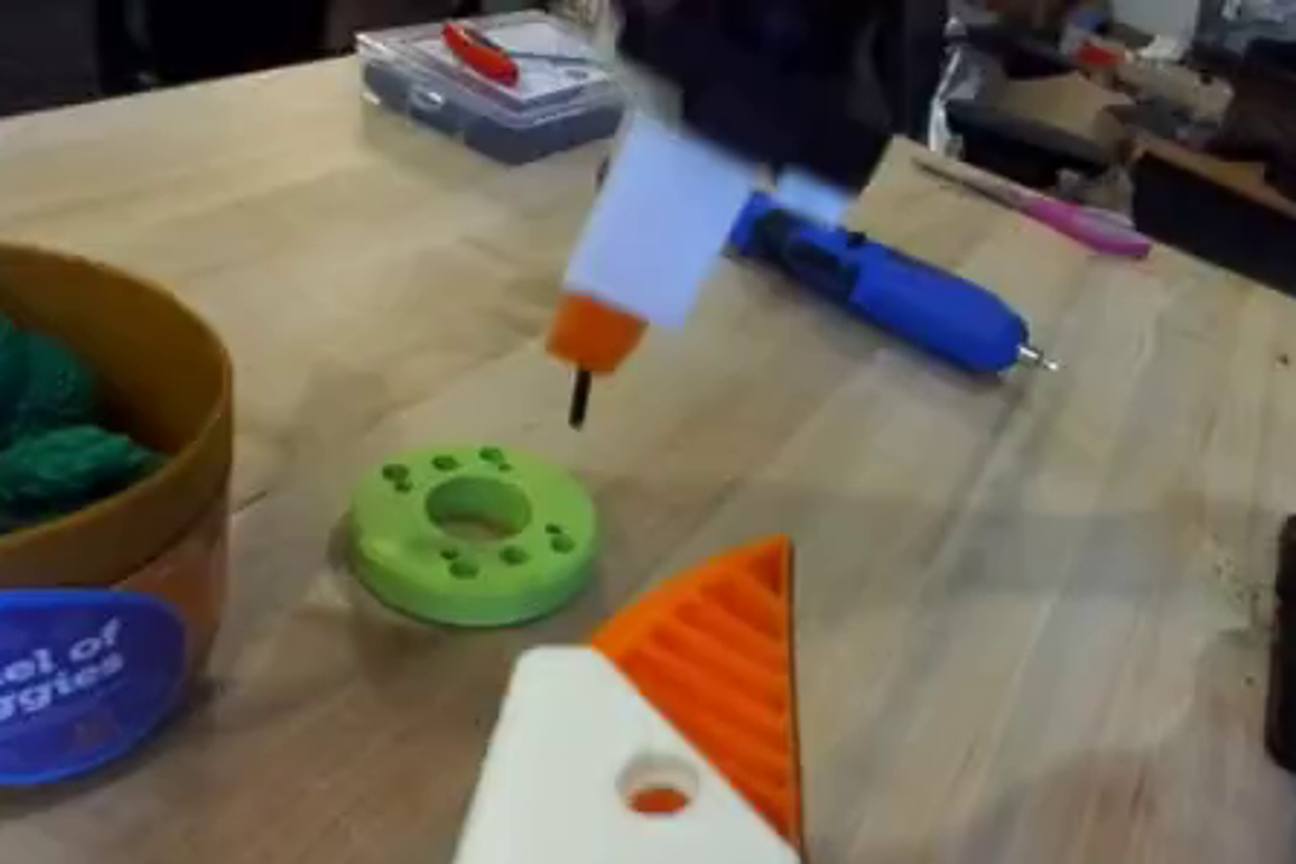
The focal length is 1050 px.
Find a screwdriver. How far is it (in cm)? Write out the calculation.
Location: (874, 276)
Edge pixels: (873, 325), (908, 255)
Size in pixels = sqrt((908 - 873)**2 + (325 - 255)**2) = 78 px
Real size ~ 4.5 cm
Depth = focal length * real size / size in pixels = 1050 * 4.5 / 78 = 60.6 cm
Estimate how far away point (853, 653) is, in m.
0.410
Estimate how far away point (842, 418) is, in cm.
54.9
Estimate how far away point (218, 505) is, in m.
0.282
